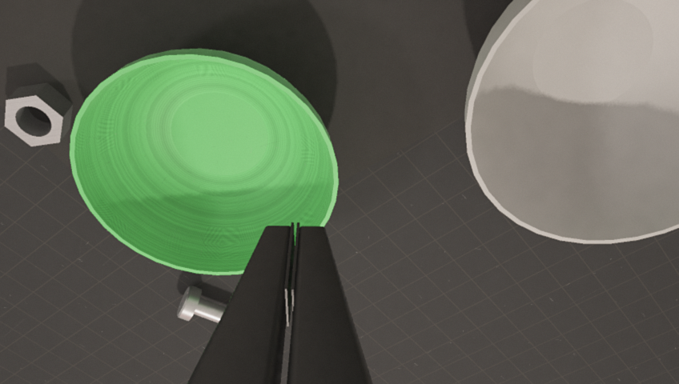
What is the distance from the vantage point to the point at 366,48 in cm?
42.1

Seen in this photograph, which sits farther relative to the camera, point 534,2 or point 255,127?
point 255,127

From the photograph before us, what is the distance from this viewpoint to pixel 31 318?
23.12 inches

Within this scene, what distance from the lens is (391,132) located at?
0.461 m

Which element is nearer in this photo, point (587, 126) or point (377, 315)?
point (587, 126)

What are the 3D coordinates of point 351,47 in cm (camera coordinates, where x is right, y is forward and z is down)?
(0.8, 42.1, -10.0)

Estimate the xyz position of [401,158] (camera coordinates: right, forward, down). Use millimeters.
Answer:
(49, 476, -27)

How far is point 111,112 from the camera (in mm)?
420

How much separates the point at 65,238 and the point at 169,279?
9.6 centimetres

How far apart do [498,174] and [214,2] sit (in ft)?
0.731

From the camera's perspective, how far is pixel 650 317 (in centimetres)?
58.0

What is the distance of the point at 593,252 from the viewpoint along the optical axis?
532 mm

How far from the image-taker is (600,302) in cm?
56.9

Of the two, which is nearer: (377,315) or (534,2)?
(534,2)

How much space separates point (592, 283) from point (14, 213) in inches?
20.07

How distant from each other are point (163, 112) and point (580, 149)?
0.307 meters

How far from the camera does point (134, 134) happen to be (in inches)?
17.59
